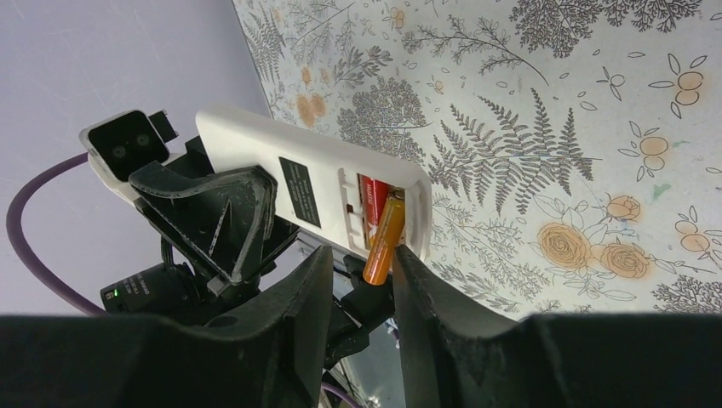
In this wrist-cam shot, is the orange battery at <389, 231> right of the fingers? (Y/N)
Y
